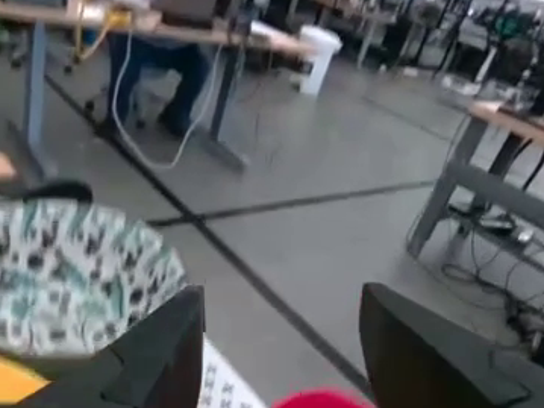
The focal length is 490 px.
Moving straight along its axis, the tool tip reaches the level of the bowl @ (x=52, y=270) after 15.9 cm.
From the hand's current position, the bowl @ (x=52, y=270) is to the left.
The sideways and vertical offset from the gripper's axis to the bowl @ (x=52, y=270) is 11.5 cm left and 7.1 cm down.
